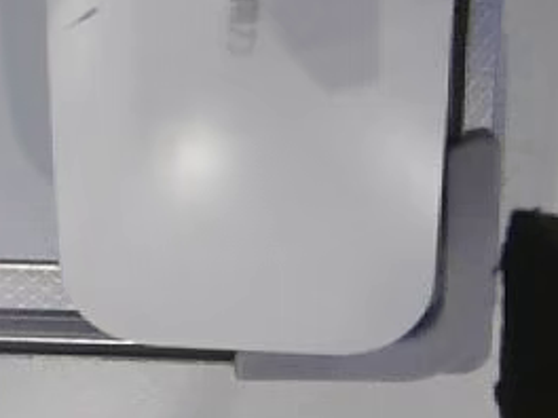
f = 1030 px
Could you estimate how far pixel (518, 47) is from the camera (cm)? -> approx. 20.3 cm
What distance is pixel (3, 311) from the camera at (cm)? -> approx. 22.3 cm
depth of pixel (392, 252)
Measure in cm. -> approx. 19.2 cm
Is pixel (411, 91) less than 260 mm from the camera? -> yep
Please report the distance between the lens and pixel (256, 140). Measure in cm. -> approx. 18.2 cm
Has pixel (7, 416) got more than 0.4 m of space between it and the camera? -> nope
